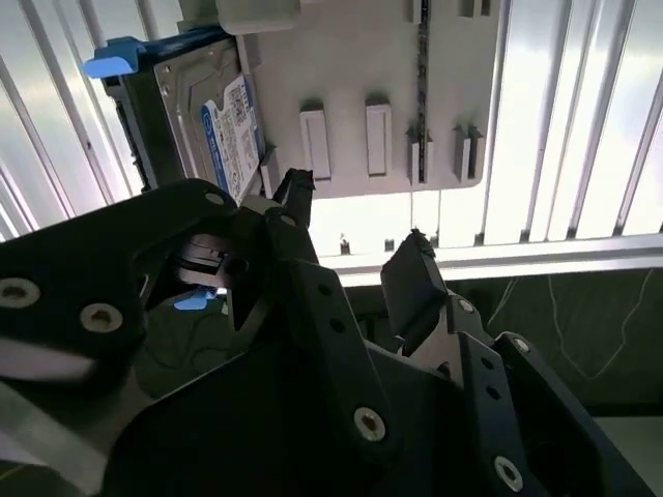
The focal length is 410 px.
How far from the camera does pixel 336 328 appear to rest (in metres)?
0.081

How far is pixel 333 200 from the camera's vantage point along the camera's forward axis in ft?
1.128

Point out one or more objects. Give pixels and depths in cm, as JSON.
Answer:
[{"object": "fixture", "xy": [363, 62], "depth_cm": 27.8}, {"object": "disk", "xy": [212, 124], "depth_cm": 20.0}]

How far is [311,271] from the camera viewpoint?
9.1 cm

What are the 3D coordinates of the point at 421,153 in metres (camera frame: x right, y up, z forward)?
(0.064, 0.065, 0.290)

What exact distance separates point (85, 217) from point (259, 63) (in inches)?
9.14

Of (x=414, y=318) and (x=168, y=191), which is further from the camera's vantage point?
(x=414, y=318)

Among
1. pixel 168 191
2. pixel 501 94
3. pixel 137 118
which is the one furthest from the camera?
pixel 501 94

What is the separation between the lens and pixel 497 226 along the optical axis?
0.353 meters

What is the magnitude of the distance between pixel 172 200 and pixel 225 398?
0.049 metres

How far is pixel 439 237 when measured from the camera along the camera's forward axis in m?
0.360

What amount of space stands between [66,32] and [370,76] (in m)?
0.212

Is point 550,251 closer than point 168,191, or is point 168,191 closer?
point 168,191

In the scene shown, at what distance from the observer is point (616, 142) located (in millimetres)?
310

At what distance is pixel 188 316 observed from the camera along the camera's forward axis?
1469mm

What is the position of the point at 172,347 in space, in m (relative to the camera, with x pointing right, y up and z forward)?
(-0.594, -0.381, 1.549)

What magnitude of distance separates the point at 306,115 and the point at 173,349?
1470 millimetres

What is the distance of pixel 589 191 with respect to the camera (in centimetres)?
33.2
